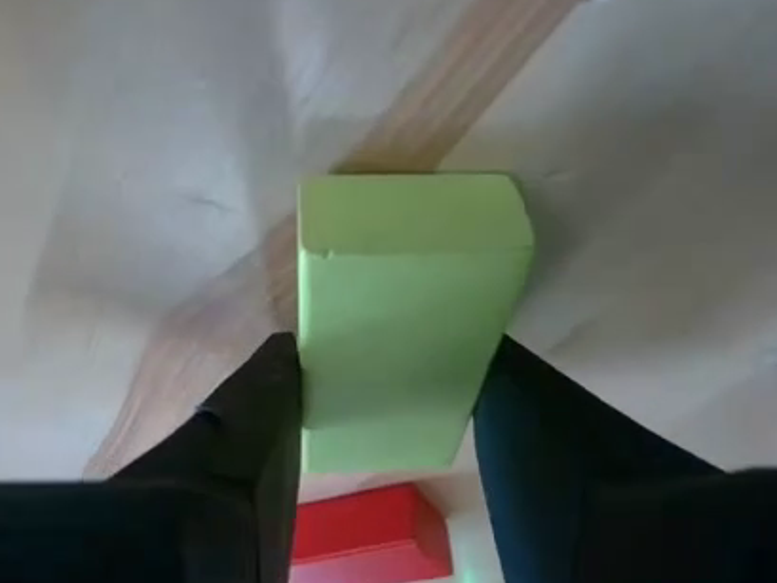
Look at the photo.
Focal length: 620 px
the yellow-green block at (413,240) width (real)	0.03 m
